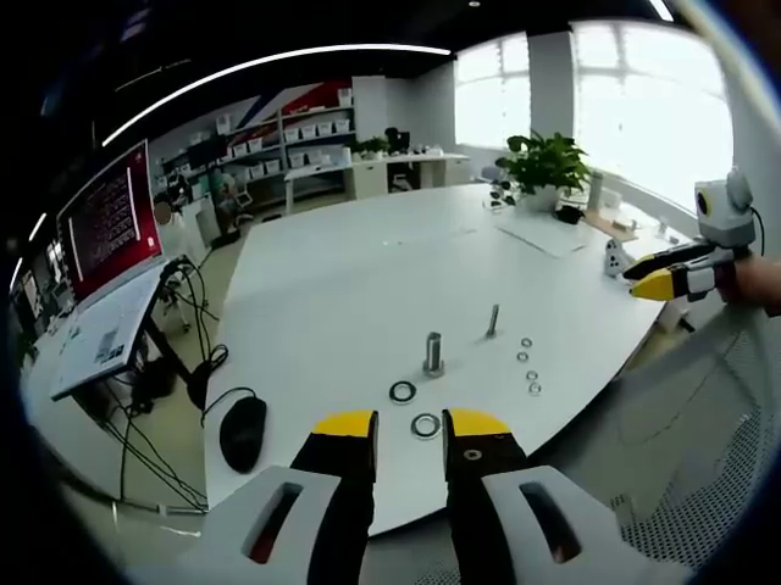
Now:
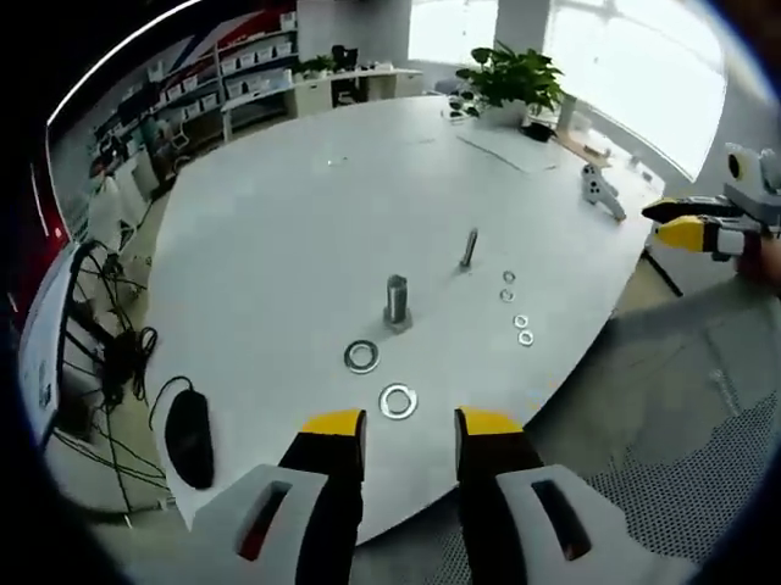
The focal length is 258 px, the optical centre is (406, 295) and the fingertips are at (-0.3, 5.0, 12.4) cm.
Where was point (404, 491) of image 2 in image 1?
[421, 495]
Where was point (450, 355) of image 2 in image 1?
[472, 397]
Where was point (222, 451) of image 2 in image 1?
[269, 448]
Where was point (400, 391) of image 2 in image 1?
[429, 419]
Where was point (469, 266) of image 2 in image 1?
[494, 334]
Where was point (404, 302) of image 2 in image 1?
[438, 352]
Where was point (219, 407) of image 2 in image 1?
[275, 414]
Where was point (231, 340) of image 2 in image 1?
[296, 368]
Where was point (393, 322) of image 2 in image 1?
[430, 370]
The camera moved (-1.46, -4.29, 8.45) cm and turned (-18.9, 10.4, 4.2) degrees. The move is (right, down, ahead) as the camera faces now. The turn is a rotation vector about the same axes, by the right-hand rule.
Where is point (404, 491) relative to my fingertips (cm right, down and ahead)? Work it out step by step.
Match in image 1: (421, 495)
Lens distortion: noticeable, but triangulation still works here
Without the rotation = (421, 495) rotated by (18.9, -10.4, -4.2) degrees = (385, 384)
Disparity in y = 384 − 491 = -107 px
Pixels from centre = 384 − 295 = 89 px
Depth = (focal length × move down − pixels from centre × move ahead) / disparity = (258 × (-4.29) − 89 × 8.45) / (-107) = (-1106.82 − 752.05) / (-107) = -1858.87 / (-107) = 17.4 cm
Right of the camera ≈ -0.2 cm
Down from the camera ≈ 16.8 cm
From the fingertips = (right, down, depth) − fingertips = (-0.2, 16.8, 17.4) − (-0.3, 5.0, 12.4) = (0.1, 11.8, 5.0) cm
Would the fingertips close on that exact spot? no
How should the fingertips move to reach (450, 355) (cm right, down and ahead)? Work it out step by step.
Match in image 1: (472, 397)
Lens distortion: too large to triangulate
Depth by eye ≈ 25.9 cm
Right of the camera ≈ 4.6 cm
Down from the camera ≈ 6.2 cm
From the fingertips = (right, down, depth) − fingertips = (4.6, 6.2, 25.9) − (-0.3, 5.0, 12.4) = (4.9, 1.2, 13.5) cm
Would the fingertips close on that exact spot? no
